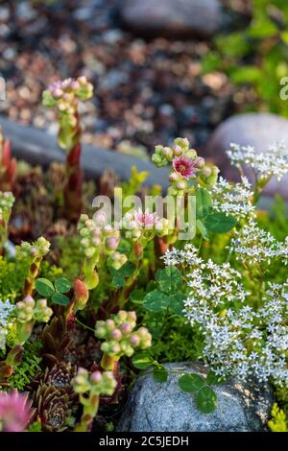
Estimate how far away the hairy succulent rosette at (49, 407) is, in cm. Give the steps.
Endpoints: (50, 384), (50, 431)
Real size ≈ 3.8 cm
Size in pixels = 431 - 384 = 47 px
Focal length ≈ 1270 px
Distance from the camera = focal length · real size / size in pixels = 1270 · 3.8 / 47 = 102.7 cm
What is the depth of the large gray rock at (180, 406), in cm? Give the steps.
Endpoints: (126, 400), (272, 400)
Real size ≈ 11.9 cm
Size in pixels = 272 - 126 = 146 px
Distance from the camera = focal length · real size / size in pixels = 1270 · 11.9 / 146 = 103.5 cm
